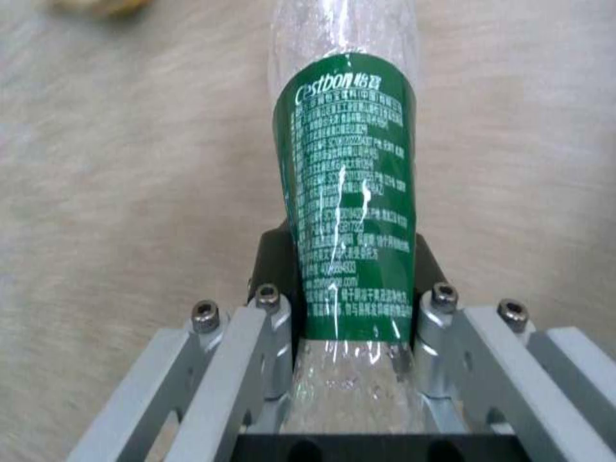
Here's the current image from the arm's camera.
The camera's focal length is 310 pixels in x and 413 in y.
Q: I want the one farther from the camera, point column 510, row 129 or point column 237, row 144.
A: Point column 510, row 129.
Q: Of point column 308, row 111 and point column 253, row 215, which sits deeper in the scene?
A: Point column 253, row 215.
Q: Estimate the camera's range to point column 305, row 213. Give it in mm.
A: Approximately 102 mm.
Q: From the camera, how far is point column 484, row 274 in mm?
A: Approximately 259 mm.
